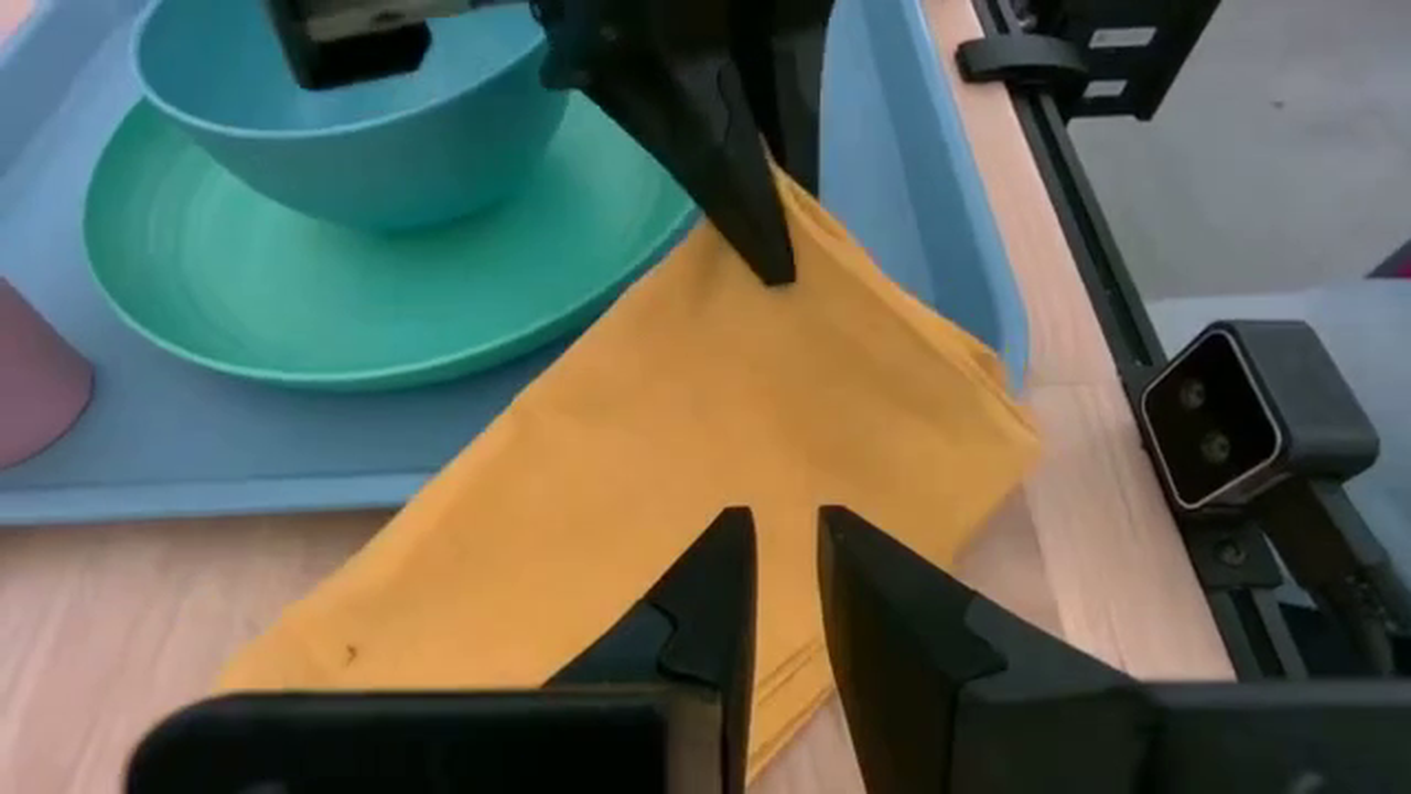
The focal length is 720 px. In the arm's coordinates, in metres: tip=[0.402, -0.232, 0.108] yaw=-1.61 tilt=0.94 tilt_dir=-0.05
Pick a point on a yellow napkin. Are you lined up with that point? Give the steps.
Yellow napkin: at (796, 398)
Where the gripper would land if lowered vertically: (742, 689)
Gap right in the picture: about 0.014 m
Gap up in the picture: about 0.061 m
Picture right, in the arm's axes = (cos(yaw), sin(yaw)) = (cos(-1.61), sin(-1.61)) = (-0.039, -0.999)
Picture up, in the arm's axes = (-sin(yaw), cos(yaw)) = (0.999, -0.039)
Move = gap right * picture right + gap up * picture up = 0.014 * (-0.039, -0.999) + 0.061 * (0.999, -0.039) = (0.060, -0.016) m
Goal = tip + move = (0.402, -0.232) + (0.060, -0.016) = (0.462, -0.248) m
Length of the move = sqrt(0.060^2 + (-0.016)^2) = 0.062 m
Lined up (within 0.02 m)? 0.062 >= 0.02, so no
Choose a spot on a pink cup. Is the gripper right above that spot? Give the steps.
Pink cup: at (47, 373)
Where the gripper would land if lowered vertically: (742, 689)
Gap right in the picture: about -0.236 m
Gap up in the picture: about 0.098 m
Picture right, in the arm's axes = (cos(yaw), sin(yaw)) = (cos(-1.61), sin(-1.61)) = (-0.039, -0.999)
Picture up, in the arm's axes = (-sin(yaw), cos(yaw)) = (0.999, -0.039)
Move = gap right * picture right + gap up * picture up = -0.236 * (-0.039, -0.999) + 0.098 * (0.999, -0.039) = (0.107, 0.232) m
Goal = tip + move = (0.402, -0.232) + (0.107, 0.232) = (0.509, 0.000) m
Length of the move = sqrt(0.107^2 + 0.232^2) = 0.255 m
Lined up (within 0.02 m)? 0.255 >= 0.02, so no
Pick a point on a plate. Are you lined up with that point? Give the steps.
Plate: at (296, 301)
Where the gripper would land if lowered vertically: (742, 689)
Gap right in the picture: about -0.173 m
Gap up in the picture: about 0.145 m
Picture right, in the arm's axes = (cos(yaw), sin(yaw)) = (cos(-1.61), sin(-1.61)) = (-0.039, -0.999)
Picture up, in the arm's axes = (-sin(yaw), cos(yaw)) = (0.999, -0.039)
Move = gap right * picture right + gap up * picture up = -0.173 * (-0.039, -0.999) + 0.145 * (0.999, -0.039) = (0.152, 0.167) m
Goal = tip + move = (0.402, -0.232) + (0.152, 0.167) = (0.554, -0.065) m
Length of the move = sqrt(0.152^2 + 0.167^2) = 0.226 m
Lined up (within 0.02 m)? 0.226 >= 0.02, so no
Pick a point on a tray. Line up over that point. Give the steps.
Tray: at (192, 442)
Where the gripper would land if lowered vertically: (742, 689)
Gap right in the picture: about -0.190 m
Gap up in the picture: about 0.082 m
Picture right, in the arm's axes = (cos(yaw), sin(yaw)) = (cos(-1.61), sin(-1.61)) = (-0.039, -0.999)
Picture up, in the arm's axes = (-sin(yaw), cos(yaw)) = (0.999, -0.039)
Move = gap right * picture right + gap up * picture up = -0.190 * (-0.039, -0.999) + 0.082 * (0.999, -0.039) = (0.089, 0.187) m
Goal = tip + move = (0.402, -0.232) + (0.089, 0.187) = (0.491, -0.045) m
Length of the move = sqrt(0.089^2 + 0.187^2) = 0.207 m
Lined up before moving (within 0.02 m)? 0.207 >= 0.02, so no
